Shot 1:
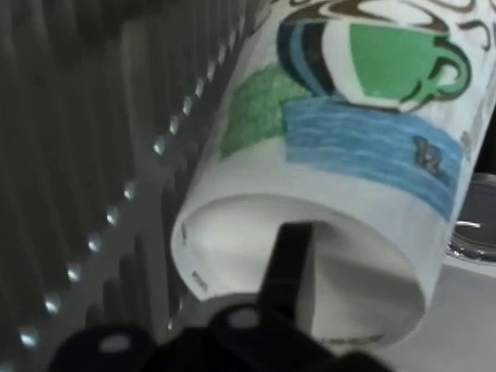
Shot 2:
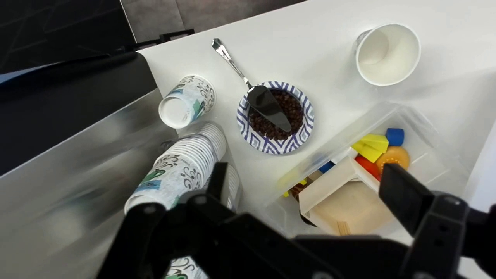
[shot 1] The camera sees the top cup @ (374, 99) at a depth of 160 millimeters.
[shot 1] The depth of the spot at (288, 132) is 160 millimeters.
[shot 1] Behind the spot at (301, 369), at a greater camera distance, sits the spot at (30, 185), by 90 millimeters.
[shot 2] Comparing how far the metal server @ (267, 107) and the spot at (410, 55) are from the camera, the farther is the metal server @ (267, 107).
